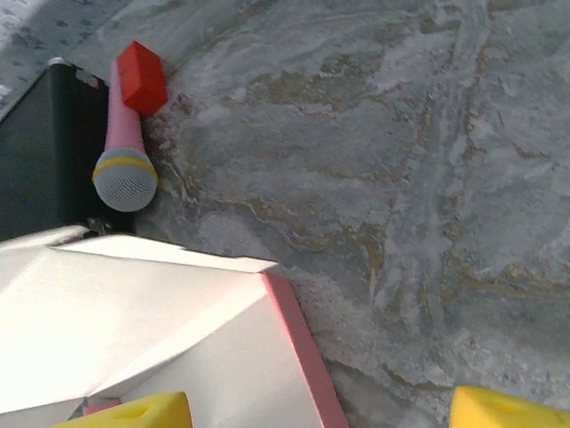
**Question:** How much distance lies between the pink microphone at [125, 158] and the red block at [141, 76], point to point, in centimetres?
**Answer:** 8.9 cm.

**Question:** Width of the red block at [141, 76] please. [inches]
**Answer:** 1.6 in.

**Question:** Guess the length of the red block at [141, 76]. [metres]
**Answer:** 0.069 m.

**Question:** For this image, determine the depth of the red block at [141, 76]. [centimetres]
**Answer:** 37.6 cm.

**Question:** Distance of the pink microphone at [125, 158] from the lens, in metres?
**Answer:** 0.345 m.

